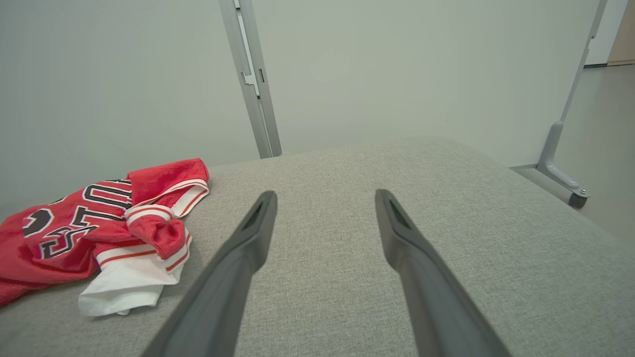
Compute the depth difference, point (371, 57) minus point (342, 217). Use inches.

about 15.4 inches

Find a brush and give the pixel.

not in view

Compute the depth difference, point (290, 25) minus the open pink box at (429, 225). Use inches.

not in the image

